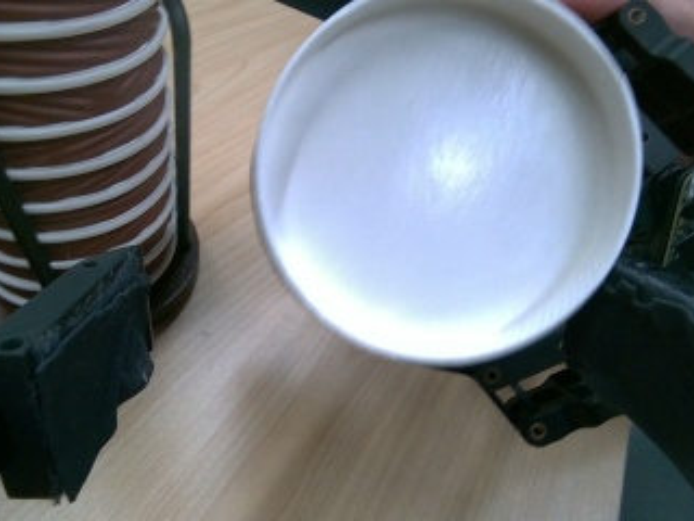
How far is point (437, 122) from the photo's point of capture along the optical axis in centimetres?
8.6

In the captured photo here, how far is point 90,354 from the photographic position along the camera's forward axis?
73 mm

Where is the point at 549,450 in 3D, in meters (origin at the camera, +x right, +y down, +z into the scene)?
(0.089, 0.084, 0.215)

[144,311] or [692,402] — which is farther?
[144,311]

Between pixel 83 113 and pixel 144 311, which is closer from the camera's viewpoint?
pixel 144 311

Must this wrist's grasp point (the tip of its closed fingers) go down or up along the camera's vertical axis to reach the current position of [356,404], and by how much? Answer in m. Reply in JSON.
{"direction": "down", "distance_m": 0.057}

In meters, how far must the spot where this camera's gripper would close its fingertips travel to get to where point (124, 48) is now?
0.095

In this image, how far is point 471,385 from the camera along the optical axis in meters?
0.229

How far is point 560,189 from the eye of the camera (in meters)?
0.087

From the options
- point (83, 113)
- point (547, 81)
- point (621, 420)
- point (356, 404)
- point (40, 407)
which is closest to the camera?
point (40, 407)

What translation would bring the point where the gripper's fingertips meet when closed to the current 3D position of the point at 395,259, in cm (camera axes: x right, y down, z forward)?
(0.8, -0.7, -2.5)

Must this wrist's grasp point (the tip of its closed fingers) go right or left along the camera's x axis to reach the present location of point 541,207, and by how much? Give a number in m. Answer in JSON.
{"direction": "right", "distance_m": 0.034}

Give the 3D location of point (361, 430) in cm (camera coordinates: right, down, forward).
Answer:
(0.6, 7.2, 20.0)

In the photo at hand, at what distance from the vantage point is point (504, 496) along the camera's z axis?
0.196 meters

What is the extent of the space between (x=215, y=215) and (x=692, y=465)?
0.239 metres

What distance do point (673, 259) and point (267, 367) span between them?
0.153m

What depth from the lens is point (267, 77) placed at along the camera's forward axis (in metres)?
0.396

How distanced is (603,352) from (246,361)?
154mm

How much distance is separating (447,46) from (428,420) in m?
0.168

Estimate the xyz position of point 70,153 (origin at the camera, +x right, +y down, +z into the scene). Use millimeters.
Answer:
(-84, -33, 135)

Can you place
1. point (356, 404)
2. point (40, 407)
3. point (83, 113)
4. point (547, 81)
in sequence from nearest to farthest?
point (40, 407) → point (547, 81) → point (83, 113) → point (356, 404)

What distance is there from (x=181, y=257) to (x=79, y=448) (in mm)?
162

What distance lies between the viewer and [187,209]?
8.36 inches

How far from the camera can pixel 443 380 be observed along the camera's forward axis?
0.227 m

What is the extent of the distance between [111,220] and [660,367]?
6.34 inches

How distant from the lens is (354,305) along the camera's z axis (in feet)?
0.281

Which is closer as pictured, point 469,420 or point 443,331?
point 443,331
